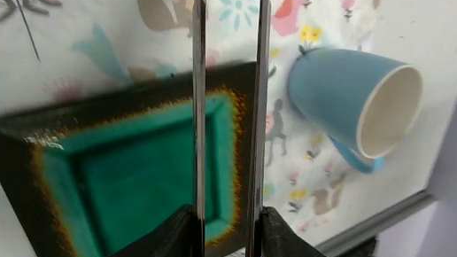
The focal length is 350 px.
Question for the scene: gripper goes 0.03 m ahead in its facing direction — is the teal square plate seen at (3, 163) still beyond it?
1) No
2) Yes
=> 2
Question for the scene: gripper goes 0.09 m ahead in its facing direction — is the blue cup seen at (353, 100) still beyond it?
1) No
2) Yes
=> 2
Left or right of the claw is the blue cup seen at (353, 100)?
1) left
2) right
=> 2
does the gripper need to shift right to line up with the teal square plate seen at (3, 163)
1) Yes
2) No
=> 2
